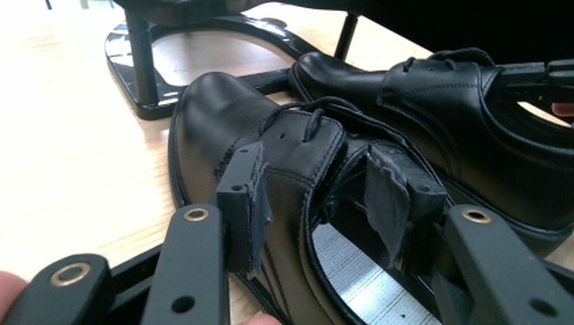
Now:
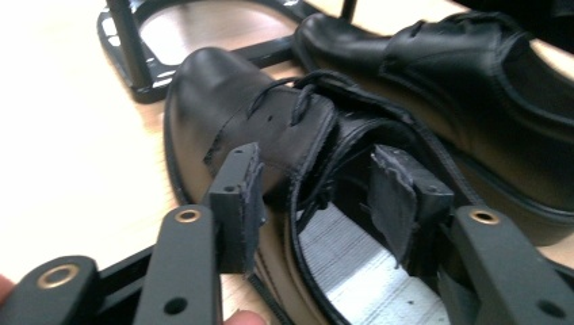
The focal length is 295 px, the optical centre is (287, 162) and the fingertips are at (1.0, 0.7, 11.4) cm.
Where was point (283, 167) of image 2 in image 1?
[298, 177]
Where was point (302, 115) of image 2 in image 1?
[314, 133]
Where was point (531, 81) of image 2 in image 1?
[510, 113]
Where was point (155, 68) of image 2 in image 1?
[160, 88]
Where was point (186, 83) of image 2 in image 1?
[193, 102]
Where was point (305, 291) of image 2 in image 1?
[319, 291]
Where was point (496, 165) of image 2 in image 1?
[479, 189]
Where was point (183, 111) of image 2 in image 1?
[191, 128]
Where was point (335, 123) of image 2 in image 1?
[344, 141]
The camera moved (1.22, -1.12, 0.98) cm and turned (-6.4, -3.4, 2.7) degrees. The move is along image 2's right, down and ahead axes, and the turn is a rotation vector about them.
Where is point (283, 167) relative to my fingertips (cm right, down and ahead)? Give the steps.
Same point in image 1: (298, 177)
Lens distortion: small
With the camera's turn undone = (298, 177) rotated by (6.4, 3.4, -2.7) degrees = (316, 143)
Parallax in x = 316 - 283 = 33 px
Pixels from centre = 316 - 287 = 29 px
Depth = (focal length × move right - pixels from centre × move ahead) / parallax = (295 × 1.22 - 29 × 0.98) / 33 = (359.9 - 28.42) / 33 = 331.48 / 33 = 10.0 cm
Right of the camera = (x - centre x) × depth / focal length = (283 - 287) × 10.0 / 295 = -0.1 cm
Down from the camera = (y - centre y) × depth / focal length = (167 - 162) × 10.0 / 295 = 0.2 cm
Offset = (right, down, depth) - fingertips = (-0.1, 0.2, 10.0) - (1.0, 0.7, 11.4) = (-1.1, -0.5, -1.4) cm
Between the fingers? yes
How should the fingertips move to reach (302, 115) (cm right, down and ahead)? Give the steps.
Same point in image 1: (314, 133)
Lens distortion: small
With the camera's turn undone = (314, 133) rotated by (6.4, 3.4, -2.7) degrees = (330, 97)
Parallax in x = 330 - 302 = 28 px
Pixels from centre = 330 - 287 = 43 px
Depth = (focal length × move right - pixels from centre × move ahead) / parallax = (295 × 1.22 - 43 × 0.98) / 28 = (359.9 - 42.14) / 28 = 317.76 / 28 = 11.3 cm
Right of the camera = (x - centre x) × depth / focal length = (302 - 287) × 11.3 / 295 = 0.6 cm
Down from the camera = (y - centre y) × depth / focal length = (115 - 162) × 11.3 / 295 = -1.8 cm
Offset = (right, down, depth) - fingertips = (0.6, -1.8, 11.3) - (1.0, 0.7, 11.4) = (-0.4, -2.5, -0.1) cm
Between the fingers? no
